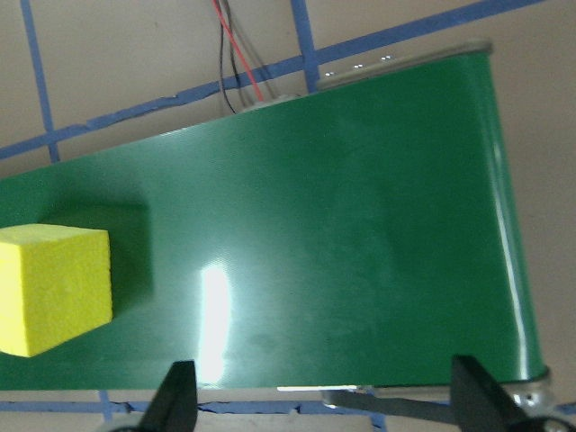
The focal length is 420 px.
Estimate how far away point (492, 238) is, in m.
0.185
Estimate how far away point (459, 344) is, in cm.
19.3
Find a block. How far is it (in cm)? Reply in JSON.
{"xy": [55, 265], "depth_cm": 22.6}
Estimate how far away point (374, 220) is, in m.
0.204
